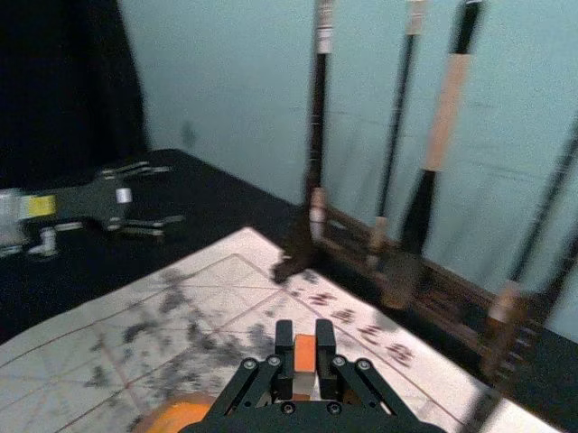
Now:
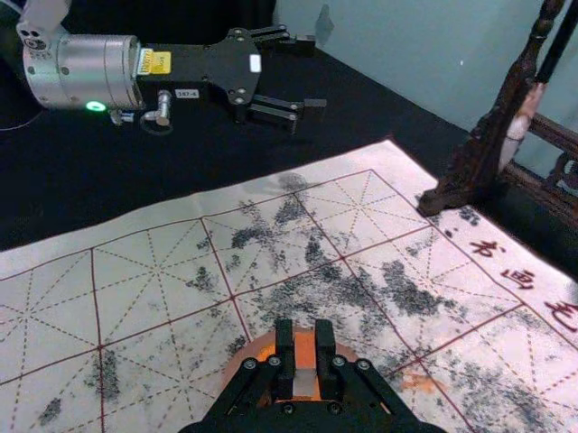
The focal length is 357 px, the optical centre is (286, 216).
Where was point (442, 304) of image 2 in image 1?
hidden
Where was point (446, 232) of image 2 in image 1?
[293, 292]
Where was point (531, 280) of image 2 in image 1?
[349, 315]
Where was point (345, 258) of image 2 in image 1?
[218, 330]
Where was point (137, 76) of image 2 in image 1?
[21, 220]
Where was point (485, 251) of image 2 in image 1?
[320, 301]
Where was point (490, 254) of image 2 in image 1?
[325, 303]
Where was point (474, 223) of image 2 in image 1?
[312, 281]
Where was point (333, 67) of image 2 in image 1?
[200, 169]
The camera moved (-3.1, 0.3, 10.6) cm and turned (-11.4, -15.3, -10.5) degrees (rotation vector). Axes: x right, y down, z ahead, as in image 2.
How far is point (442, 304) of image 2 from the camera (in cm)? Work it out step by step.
Match in image 1: hidden, so can't triangulate
Depth ≈ 26.7 cm
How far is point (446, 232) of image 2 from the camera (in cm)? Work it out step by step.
Match in image 1: (293, 292)
Lens distortion: small
Corrected for the turn = (293, 292) rotated by (11.4, 15.3, 10.5) degrees = (382, 230)
Parallax in x = 382 - 446 = -64 px
Pixels from centre = 382 - 286 = 96 px
Depth = (focal length · move right - pixels from centre · move ahead) / parallax = (357 · (-3.1) - 96 · 10.6) / (-64) = (-1106.7 - 1017.6) / (-64) = -2124.3 / (-64) = 33.2 cm
